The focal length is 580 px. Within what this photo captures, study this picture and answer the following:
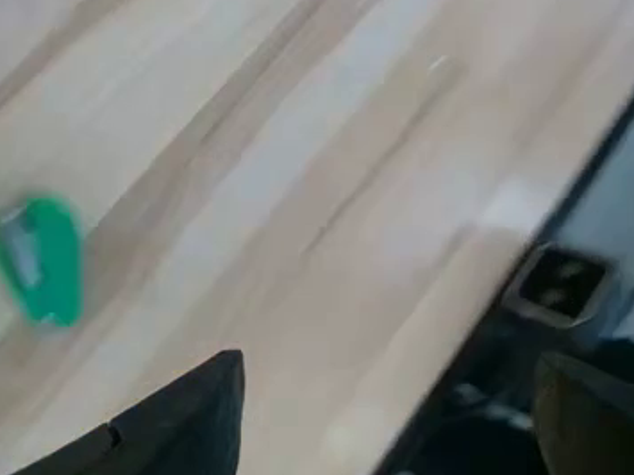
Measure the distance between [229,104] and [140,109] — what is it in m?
0.032

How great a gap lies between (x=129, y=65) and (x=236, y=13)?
0.139ft

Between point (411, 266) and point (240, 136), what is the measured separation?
0.350 ft

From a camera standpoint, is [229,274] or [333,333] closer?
[229,274]

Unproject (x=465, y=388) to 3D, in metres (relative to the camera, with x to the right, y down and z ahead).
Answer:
(0.082, 0.083, 0.312)

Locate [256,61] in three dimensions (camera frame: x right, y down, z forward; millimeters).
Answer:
(-21, -62, 210)

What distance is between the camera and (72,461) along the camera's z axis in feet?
0.212

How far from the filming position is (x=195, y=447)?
0.078 meters

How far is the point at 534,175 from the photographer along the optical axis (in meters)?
0.313

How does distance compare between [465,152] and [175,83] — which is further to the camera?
[465,152]

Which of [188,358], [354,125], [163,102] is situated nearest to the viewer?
[163,102]

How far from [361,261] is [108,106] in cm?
12.2

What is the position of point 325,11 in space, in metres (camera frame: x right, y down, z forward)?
(0.004, -0.085, 0.223)

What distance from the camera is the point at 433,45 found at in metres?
0.255

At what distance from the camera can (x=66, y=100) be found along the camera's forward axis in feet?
0.585

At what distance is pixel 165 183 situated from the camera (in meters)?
0.199

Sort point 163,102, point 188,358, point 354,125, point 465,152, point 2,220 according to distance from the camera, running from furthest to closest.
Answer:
point 465,152 → point 354,125 → point 188,358 → point 163,102 → point 2,220

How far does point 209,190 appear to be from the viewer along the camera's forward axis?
20.9cm

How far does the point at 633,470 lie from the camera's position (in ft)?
0.241

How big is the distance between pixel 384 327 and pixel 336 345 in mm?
28

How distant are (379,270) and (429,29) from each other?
10.7 centimetres

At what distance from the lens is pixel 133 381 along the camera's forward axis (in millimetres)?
206
